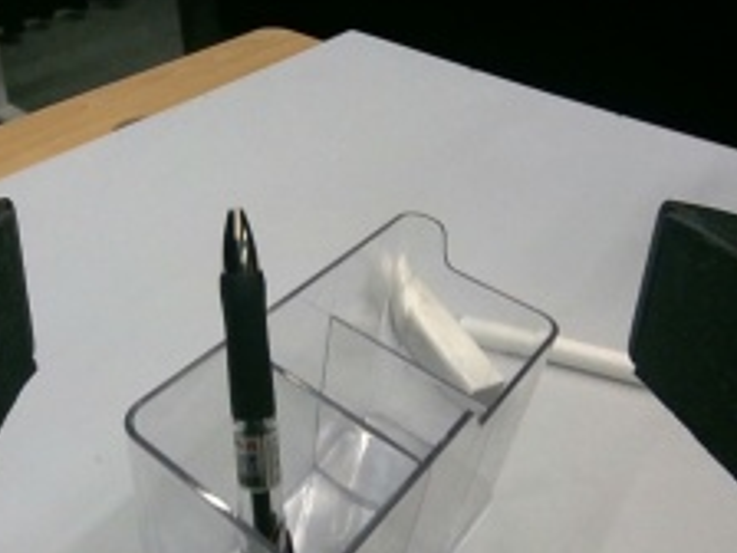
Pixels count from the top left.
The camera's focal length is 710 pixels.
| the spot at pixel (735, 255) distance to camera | 3.5in. |
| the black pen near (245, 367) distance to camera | 7.0in. |
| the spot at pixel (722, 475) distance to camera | 12.1in. |
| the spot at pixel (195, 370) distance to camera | 7.0in. |
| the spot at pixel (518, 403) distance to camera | 9.1in. |
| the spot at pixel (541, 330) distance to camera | 9.3in. |
